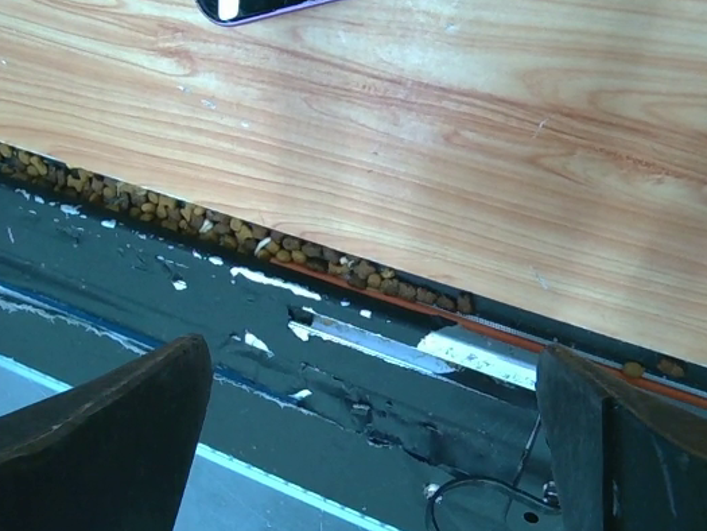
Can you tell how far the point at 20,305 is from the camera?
0.328m.
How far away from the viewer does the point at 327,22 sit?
0.186m.
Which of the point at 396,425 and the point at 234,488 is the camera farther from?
The point at 234,488.
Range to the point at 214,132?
0.223m.
